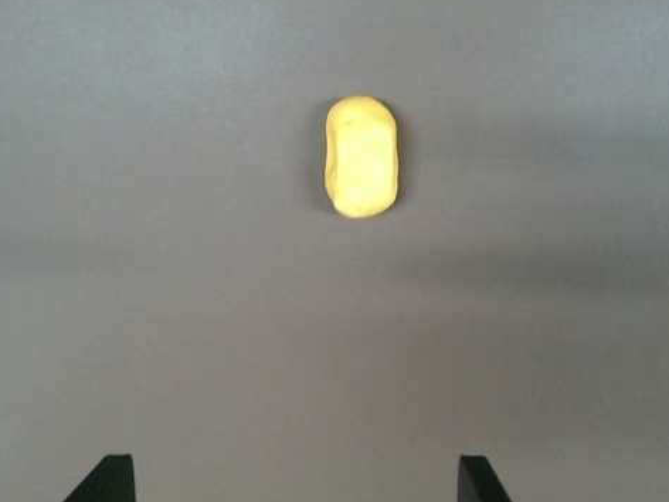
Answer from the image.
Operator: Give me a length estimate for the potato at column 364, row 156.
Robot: Approx. 9.1 centimeters
